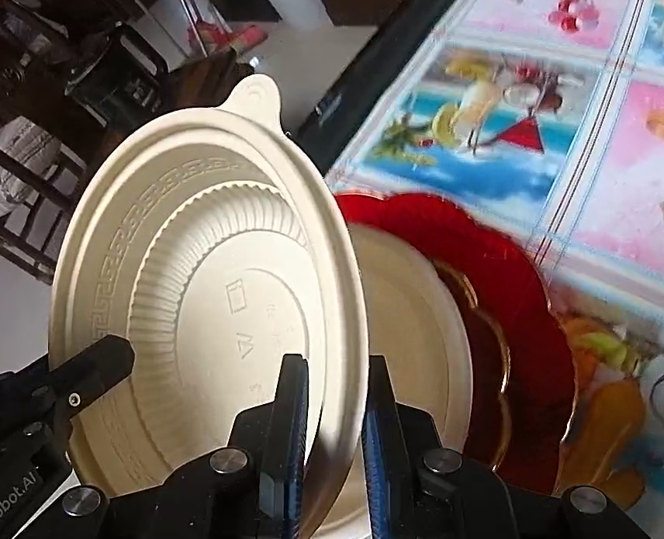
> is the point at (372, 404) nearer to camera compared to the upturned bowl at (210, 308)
Yes
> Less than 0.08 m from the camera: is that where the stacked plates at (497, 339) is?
No
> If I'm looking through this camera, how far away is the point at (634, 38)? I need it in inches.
10.0 in
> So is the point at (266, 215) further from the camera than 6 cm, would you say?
Yes
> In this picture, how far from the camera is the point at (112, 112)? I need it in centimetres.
91.6 cm
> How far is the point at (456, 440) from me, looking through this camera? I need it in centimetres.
14.5 cm
